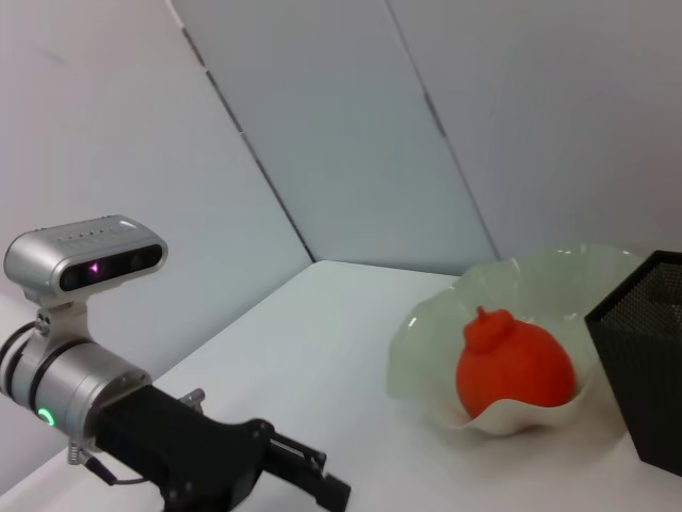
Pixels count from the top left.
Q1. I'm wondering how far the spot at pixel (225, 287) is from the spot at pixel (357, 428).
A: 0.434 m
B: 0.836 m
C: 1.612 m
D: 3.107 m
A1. A

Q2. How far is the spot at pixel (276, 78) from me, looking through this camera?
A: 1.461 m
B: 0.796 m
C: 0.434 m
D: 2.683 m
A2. B

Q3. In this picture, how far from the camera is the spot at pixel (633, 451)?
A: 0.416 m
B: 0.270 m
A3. A

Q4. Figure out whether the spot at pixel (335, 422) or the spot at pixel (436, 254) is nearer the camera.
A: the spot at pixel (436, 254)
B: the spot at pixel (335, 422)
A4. B

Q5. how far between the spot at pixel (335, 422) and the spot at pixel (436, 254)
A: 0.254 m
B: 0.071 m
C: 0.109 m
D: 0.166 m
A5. A

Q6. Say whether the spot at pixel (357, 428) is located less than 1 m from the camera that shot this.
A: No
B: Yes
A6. B

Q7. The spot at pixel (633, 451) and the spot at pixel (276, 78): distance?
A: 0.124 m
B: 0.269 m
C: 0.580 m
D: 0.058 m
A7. C

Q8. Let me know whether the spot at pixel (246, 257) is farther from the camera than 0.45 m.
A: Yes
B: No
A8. A

